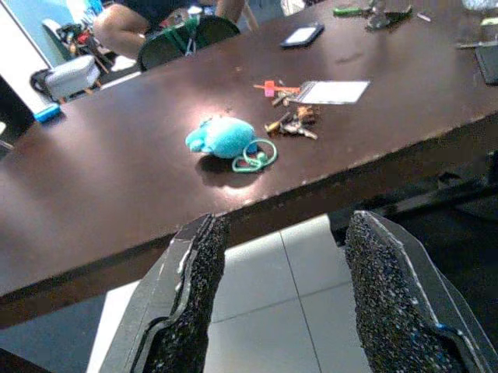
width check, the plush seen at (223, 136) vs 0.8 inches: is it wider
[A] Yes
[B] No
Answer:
[A]
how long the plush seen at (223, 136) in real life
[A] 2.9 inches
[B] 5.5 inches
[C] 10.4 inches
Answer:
[A]
